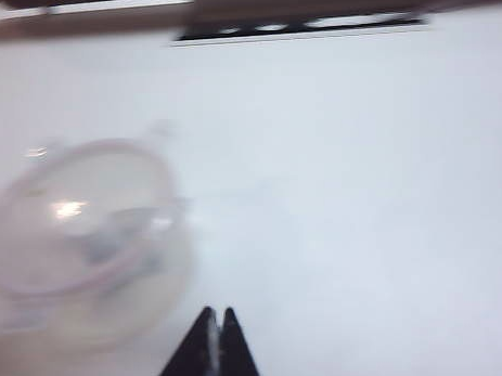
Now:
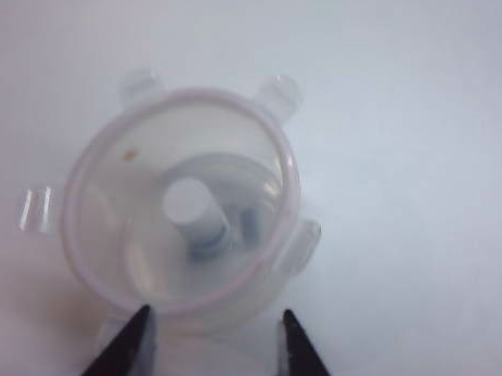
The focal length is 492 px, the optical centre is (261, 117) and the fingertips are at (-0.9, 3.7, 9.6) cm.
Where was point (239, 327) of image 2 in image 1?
[142, 333]
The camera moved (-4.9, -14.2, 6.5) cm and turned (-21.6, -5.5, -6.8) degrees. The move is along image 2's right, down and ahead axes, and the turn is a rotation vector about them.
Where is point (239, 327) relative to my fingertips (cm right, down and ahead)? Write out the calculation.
In image 1: (142, 333)
Lens distortion: small
With the camera's turn undone = (142, 333) rotated by (21.6, 5.5, 6.8) degrees = (187, 122)
Parallax in y = 122 − 327 = -205 px
Pixels from centre = 122 − 117 = 5 px
Depth = (focal length × move down − pixels from centre × move ahead) ÷ parallax = (492 × (-14.2) − 5 × 6.5) ÷ (-205) = (-6986.4 − 32.5) ÷ (-205) = -7018.9 ÷ (-205) = 34.2 cm
Right of the camera = (x − centre x) × depth ÷ focal length = (239 − 261) × 34.2 ÷ 492 = -1.5 cm
Down from the camera = (y − centre y) × depth ÷ focal length = (327 − 117) × 34.2 ÷ 492 = 14.6 cm
Offset = (right, down, depth) − fingertips = (-1.5, 14.6, 34.2) − (-0.9, 3.7, 9.6) = (-0.6, 10.9, 24.6) cm
Between the fingers? no
